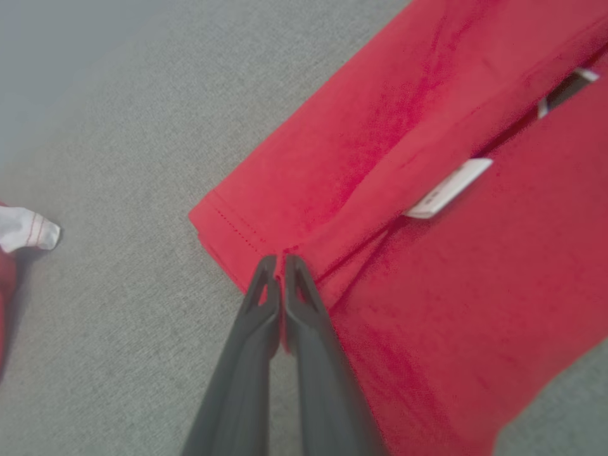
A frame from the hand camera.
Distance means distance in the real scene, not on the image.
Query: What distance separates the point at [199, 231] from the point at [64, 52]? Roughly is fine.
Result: approx. 58 centimetres
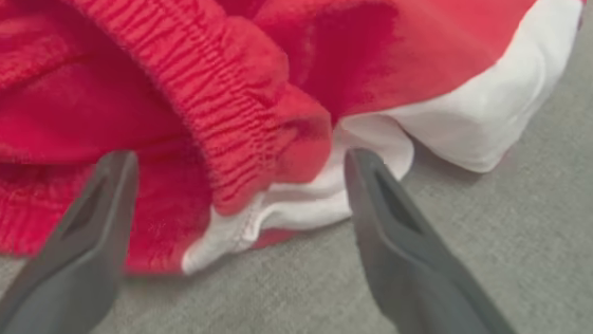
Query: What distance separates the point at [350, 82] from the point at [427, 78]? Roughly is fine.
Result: approx. 2 centimetres
